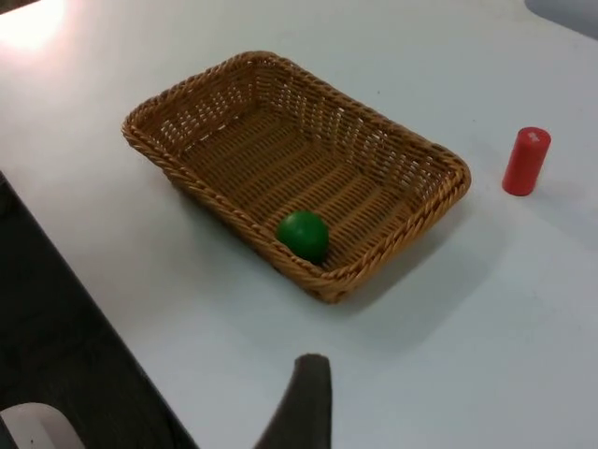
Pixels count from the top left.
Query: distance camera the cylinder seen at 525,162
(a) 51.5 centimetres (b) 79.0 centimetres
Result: (a)
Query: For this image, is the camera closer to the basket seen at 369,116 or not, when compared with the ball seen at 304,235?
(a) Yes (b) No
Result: (b)
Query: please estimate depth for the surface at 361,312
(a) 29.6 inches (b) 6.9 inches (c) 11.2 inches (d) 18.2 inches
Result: (d)
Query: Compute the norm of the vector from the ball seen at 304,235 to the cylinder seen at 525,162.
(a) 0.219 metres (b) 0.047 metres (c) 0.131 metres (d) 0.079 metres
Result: (a)
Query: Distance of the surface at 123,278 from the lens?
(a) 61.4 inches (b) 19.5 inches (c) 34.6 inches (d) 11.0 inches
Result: (b)
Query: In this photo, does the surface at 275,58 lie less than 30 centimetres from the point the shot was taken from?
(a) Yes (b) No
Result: (b)
